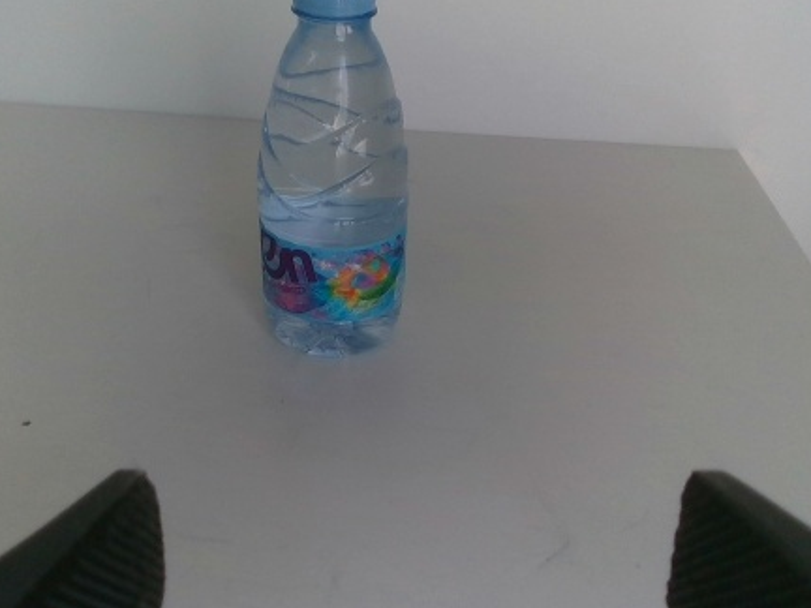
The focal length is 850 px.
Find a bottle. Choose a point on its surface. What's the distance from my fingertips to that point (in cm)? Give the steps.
Where the fingertips would meet: at (417, 533), depth ~ 11.9 cm
Bottle: at (333, 151), depth ~ 33.6 cm
Forward = object depth - fingertip depth = 33.6 - 11.9 = 21.7 cm
Right of the fingertips ~ -2.0 cm
Down from the fingertips ~ -9.3 cm
Straight-line distance = sqrt(forward**2 + right**2 + down**2) = sqrt(21.7**2 + (-2.0)**2 + (-9.3)**2) = 23.7 cm
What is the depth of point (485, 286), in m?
0.454
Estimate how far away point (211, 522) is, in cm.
30.2
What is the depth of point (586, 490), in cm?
32.3
